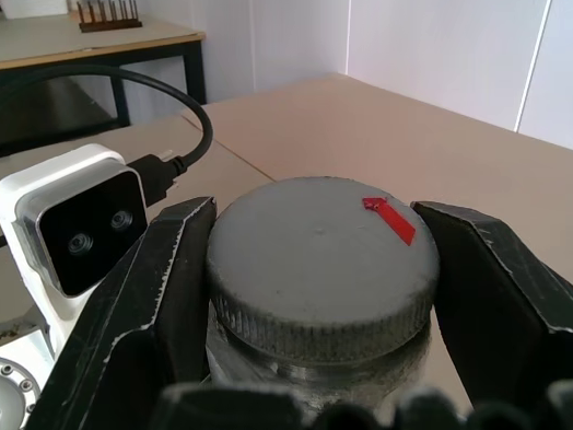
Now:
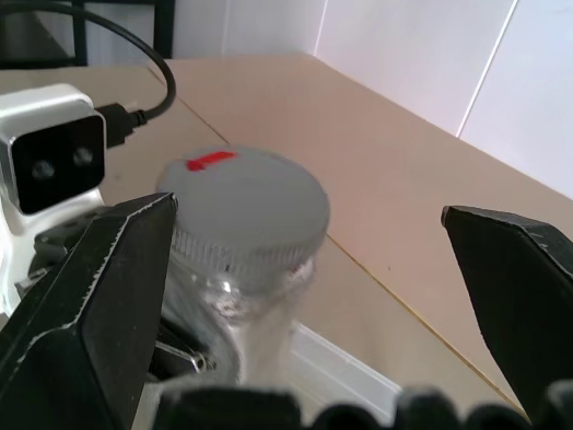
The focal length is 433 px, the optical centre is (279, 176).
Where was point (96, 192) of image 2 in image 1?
hidden
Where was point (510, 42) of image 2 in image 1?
[556, 19]
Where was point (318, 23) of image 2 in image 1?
[345, 41]
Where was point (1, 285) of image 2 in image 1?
hidden
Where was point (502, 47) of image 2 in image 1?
[549, 27]
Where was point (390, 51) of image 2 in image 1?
[426, 55]
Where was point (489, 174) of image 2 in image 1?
[561, 165]
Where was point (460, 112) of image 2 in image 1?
[514, 104]
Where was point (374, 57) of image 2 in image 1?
[409, 64]
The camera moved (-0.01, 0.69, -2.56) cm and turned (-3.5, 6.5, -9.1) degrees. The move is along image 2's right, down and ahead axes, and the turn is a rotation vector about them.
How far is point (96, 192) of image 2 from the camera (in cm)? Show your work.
Same point in image 1: hidden, so can't triangulate
Estimated depth ≈ 20.4 cm
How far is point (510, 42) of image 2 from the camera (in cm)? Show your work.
Same point in image 1: (556, 19)
Lens distortion: small
Without the rotation = (556, 19) rotated by (3.5, -6.5, 9.1) degrees = (518, 40)
Disparity in x = 518 - 510 = 8 px, too small to triangulate
Estimated depth ≈ 63.0 cm
